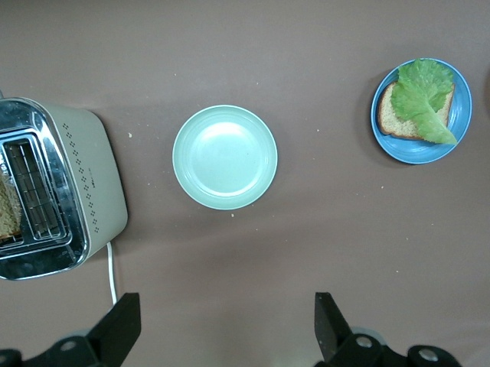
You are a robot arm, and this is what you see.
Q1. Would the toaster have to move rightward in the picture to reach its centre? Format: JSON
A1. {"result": "yes"}

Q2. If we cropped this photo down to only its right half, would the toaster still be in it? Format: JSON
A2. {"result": "no"}

